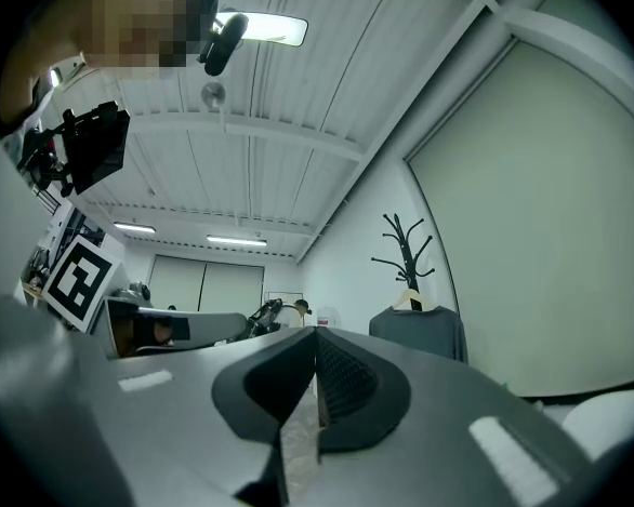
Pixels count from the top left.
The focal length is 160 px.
1. i need the depth for pixel (248, 295)
Report lengths in m. Return JSON.
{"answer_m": 4.41}
2. Depth estimate for pixel (437, 127), please. Report lengths in m. Return JSON.
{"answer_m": 0.99}
3. Quick sanity check: pixel (339, 120) more than 3 meters out from the camera? Return JSON.
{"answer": false}
4. Let me know the depth of pixel (386, 283). Report lengths in m. Return JSON.
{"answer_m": 1.43}
5. So how far away from us is pixel (401, 184) in this picture? Report lengths in m. Return JSON.
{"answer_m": 1.29}
6. Is pixel (354, 264) farther from the camera than pixel (248, 202), or is it the other way around? Return JSON.
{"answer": "pixel (248, 202)"}
7. Estimate the true distance between pixel (437, 127) and pixel (248, 202). Report lengths in m. Return JSON.
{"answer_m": 2.70}
